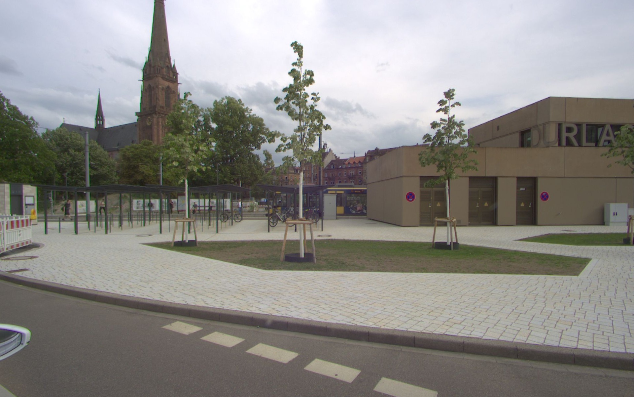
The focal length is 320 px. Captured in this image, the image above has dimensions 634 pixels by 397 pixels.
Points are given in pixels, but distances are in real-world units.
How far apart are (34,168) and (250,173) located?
1525 inches

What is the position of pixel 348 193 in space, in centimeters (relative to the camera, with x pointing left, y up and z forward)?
(-310, 103, 3186)

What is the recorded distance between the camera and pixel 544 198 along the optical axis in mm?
19563

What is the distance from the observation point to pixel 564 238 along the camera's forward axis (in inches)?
592

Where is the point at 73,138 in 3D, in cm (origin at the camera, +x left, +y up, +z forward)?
(5020, 1298, 6681)

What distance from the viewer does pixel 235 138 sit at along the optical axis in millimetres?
59576

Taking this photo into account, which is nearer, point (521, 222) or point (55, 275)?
point (55, 275)

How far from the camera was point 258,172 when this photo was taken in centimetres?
6178

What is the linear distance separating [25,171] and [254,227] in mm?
59581

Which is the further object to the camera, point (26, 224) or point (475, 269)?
point (26, 224)

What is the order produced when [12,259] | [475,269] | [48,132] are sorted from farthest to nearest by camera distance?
[48,132] → [12,259] → [475,269]

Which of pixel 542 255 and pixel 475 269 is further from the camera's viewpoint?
pixel 542 255

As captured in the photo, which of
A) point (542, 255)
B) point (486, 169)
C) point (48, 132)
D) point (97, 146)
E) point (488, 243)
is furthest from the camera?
point (97, 146)

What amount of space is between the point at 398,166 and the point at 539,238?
807 centimetres

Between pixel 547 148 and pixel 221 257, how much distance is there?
2024cm

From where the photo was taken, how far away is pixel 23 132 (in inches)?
2192

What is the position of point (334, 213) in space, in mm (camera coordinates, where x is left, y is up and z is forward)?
(-1420, -757, 27157)

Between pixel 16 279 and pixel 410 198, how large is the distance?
1698cm

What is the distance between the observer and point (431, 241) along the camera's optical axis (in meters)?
14.3

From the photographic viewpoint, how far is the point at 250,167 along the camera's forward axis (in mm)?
61384

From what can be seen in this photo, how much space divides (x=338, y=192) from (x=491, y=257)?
2182 centimetres

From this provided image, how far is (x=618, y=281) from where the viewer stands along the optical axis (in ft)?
21.7

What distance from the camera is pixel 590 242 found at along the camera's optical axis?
13721mm
